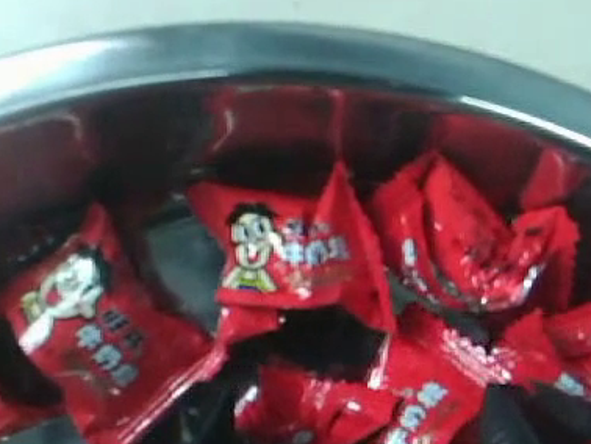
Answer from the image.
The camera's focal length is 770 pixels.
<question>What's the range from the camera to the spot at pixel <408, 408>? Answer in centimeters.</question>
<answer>12.7</answer>
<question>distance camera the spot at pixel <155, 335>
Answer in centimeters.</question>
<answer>13.3</answer>
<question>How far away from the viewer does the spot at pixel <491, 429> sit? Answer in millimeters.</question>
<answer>107</answer>
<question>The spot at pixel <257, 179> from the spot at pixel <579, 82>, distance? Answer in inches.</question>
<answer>2.5</answer>
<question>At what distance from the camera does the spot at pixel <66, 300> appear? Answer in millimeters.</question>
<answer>128</answer>
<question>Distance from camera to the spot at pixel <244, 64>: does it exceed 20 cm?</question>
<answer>no</answer>
